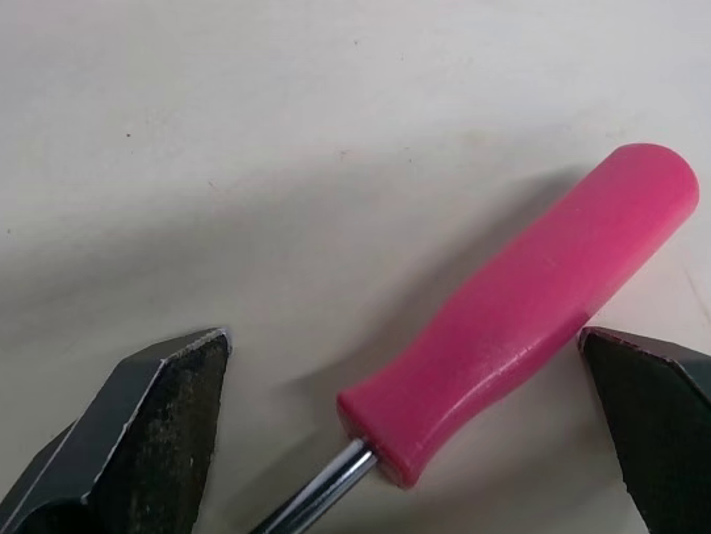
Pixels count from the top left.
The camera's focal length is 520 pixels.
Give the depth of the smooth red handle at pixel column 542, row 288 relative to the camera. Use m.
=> 0.090 m
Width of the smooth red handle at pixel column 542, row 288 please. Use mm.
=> 20 mm
